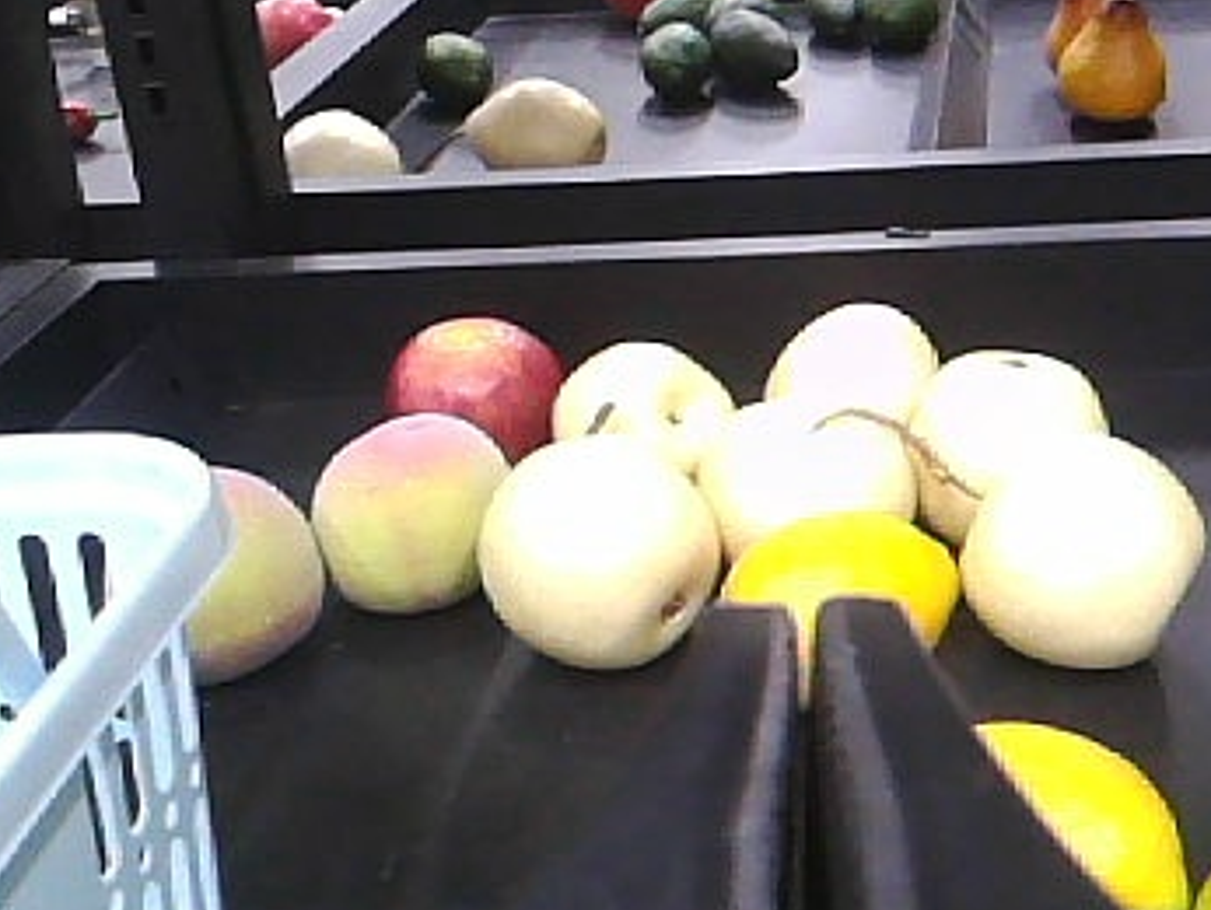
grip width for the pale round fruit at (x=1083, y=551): 71 mm
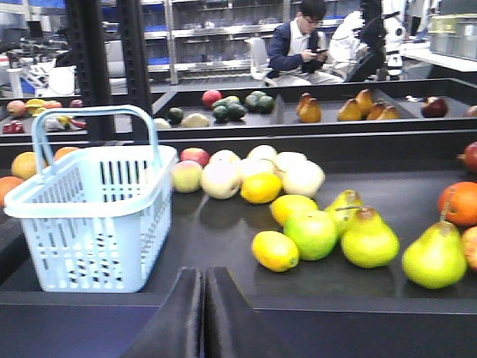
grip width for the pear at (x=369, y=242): 74 mm
